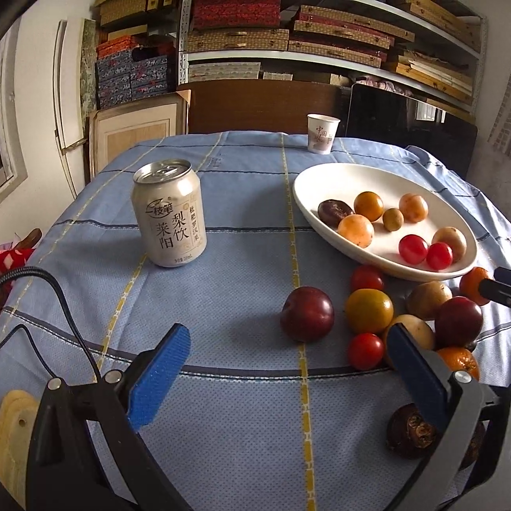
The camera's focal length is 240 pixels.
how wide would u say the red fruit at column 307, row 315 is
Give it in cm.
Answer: 3.7 centimetres
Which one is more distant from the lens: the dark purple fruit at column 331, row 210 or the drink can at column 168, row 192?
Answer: the dark purple fruit
